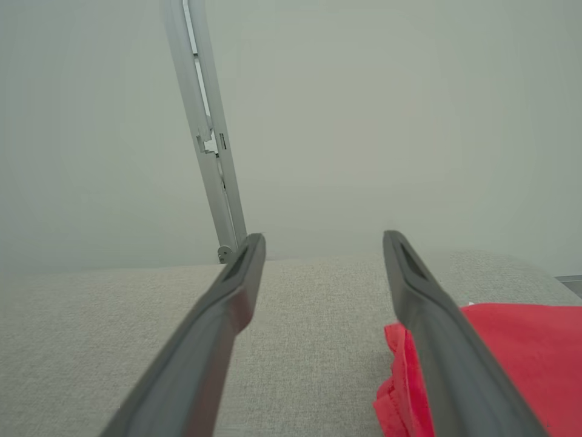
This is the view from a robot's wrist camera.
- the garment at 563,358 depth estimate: 5.9 in
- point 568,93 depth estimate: 21.5 in
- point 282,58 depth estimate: 23.0 in
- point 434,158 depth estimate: 24.8 in
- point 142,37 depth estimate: 22.9 in
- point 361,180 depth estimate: 26.2 in
